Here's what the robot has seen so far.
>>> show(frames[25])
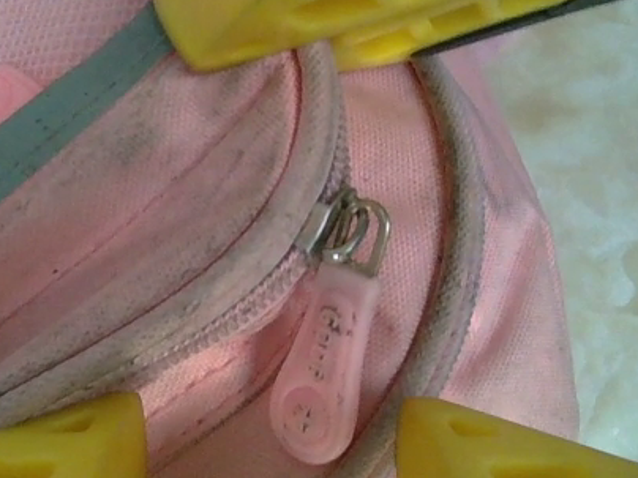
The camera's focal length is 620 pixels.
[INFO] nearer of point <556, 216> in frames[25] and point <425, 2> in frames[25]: point <425, 2> in frames[25]
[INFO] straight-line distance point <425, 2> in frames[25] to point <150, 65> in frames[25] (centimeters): 4.7
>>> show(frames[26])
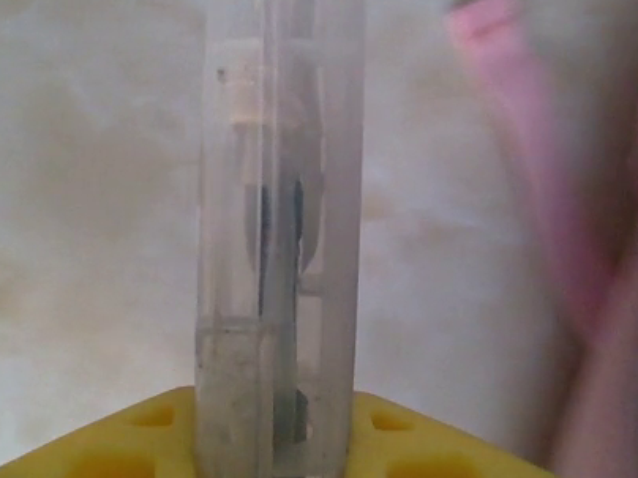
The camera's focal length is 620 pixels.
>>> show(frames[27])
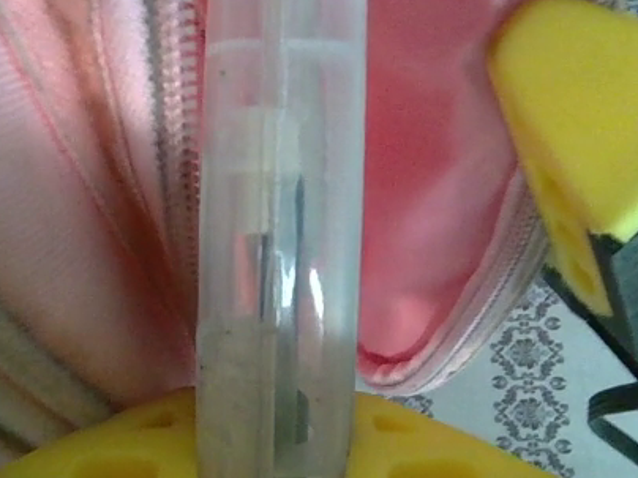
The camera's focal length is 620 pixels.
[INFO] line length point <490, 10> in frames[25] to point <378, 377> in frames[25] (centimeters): 6.0
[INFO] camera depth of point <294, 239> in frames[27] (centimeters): 6.8
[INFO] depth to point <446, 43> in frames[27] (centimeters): 11.1
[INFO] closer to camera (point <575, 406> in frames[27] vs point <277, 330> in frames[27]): point <277, 330> in frames[27]
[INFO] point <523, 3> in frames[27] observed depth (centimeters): 10.3
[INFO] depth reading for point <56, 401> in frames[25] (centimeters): 8.5
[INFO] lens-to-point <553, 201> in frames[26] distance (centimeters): 23.4
